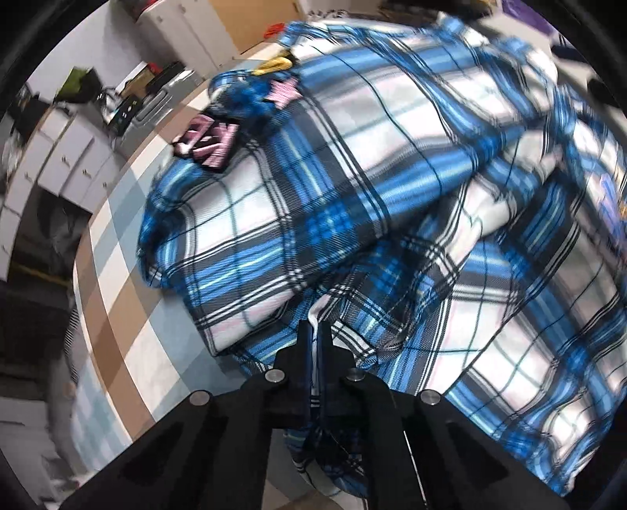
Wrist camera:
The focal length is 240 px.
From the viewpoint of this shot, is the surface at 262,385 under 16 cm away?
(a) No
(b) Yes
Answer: b
